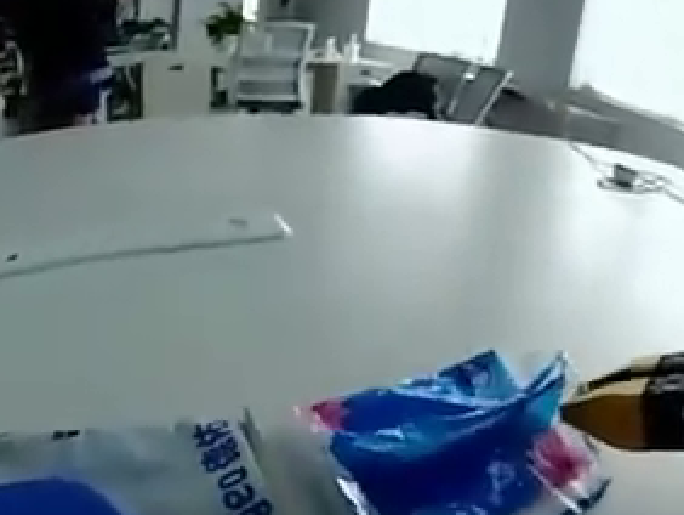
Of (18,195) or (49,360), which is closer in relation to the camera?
(49,360)

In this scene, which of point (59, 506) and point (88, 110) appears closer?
point (59, 506)

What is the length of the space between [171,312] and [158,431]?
0.121 m

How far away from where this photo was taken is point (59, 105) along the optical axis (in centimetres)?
213.4

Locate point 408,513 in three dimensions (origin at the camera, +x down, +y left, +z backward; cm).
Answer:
(9.8, -2.7, -17.9)

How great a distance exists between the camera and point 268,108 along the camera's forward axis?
3.146m

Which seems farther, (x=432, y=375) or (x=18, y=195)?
(x=18, y=195)

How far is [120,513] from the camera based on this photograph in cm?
16.1

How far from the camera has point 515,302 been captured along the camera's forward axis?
0.378 meters

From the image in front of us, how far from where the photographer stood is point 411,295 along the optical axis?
0.367m

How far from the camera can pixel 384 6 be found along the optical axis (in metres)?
3.900

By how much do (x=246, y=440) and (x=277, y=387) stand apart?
2.56 inches

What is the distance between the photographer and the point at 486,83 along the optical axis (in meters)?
1.929

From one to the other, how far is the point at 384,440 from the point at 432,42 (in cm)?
372.2

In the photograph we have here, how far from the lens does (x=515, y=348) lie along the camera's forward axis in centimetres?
31.9

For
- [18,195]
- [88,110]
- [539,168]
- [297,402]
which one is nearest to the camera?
[297,402]

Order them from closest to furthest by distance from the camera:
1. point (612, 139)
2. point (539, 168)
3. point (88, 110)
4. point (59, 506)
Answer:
point (59, 506), point (539, 168), point (612, 139), point (88, 110)

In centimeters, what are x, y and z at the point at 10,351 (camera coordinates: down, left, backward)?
(4.7, 19.7, -25.6)

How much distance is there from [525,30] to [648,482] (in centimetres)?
300.8

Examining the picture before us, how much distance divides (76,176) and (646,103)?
243.7cm

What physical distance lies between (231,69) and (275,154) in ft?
8.445

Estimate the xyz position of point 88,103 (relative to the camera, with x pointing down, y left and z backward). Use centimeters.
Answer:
(-82.2, 123.7, -227.0)

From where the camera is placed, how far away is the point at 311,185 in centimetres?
56.9
